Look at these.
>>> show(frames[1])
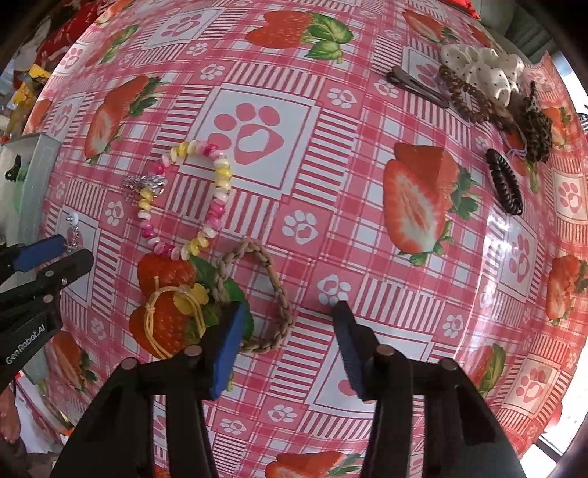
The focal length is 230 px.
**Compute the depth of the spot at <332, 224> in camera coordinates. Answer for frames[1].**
around 12.6 centimeters

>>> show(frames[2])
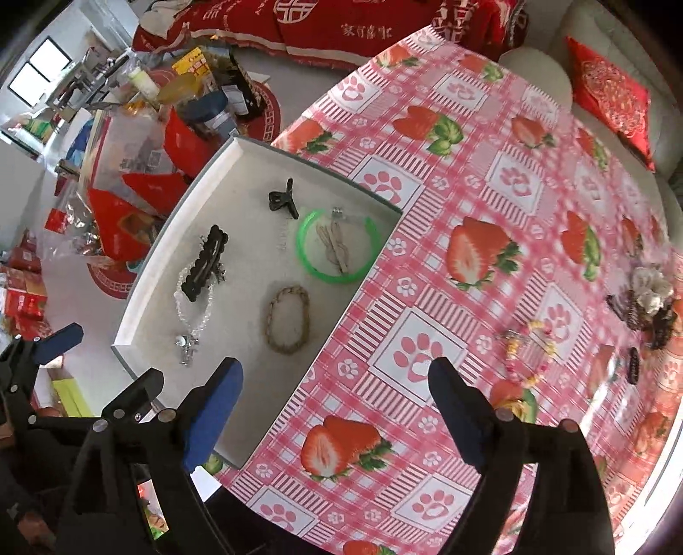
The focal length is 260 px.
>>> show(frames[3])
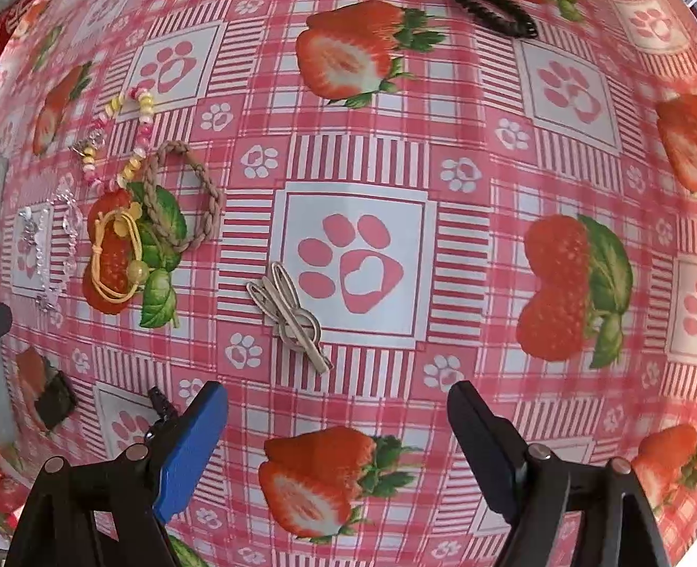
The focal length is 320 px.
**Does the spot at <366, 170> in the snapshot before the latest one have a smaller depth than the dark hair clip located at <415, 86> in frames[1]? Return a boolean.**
false

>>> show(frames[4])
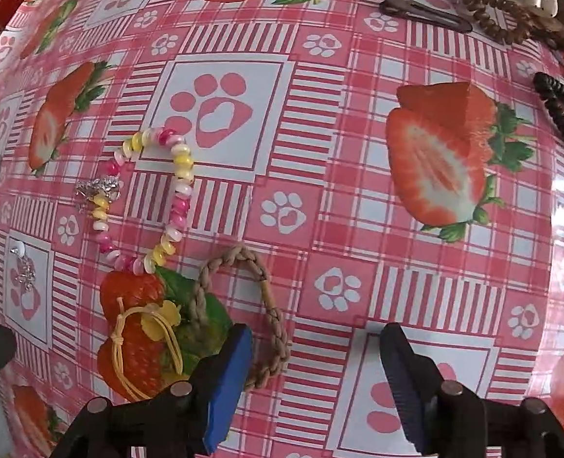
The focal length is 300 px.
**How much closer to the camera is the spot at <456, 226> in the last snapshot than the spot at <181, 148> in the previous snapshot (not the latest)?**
2.7 centimeters

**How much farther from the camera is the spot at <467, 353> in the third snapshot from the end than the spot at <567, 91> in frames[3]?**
9.1 centimeters

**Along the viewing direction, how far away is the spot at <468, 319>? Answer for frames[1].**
around 12.6 centimeters

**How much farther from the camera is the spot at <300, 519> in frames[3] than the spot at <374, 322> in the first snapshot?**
2.5 centimeters

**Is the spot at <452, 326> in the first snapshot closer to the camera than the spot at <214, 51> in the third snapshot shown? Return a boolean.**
true

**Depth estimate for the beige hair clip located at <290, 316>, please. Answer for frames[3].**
around 14.7 centimeters

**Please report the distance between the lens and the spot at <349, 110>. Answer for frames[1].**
around 12.5 centimeters

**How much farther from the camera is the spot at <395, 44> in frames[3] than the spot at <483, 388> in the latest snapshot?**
3.6 centimeters

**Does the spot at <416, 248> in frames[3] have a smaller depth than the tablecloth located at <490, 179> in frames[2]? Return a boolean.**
true

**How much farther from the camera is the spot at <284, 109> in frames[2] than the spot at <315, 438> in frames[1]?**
78.8 centimeters

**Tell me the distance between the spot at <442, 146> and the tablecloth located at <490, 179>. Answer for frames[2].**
around 7.2 centimeters

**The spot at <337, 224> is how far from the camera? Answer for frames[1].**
around 12.6 centimeters

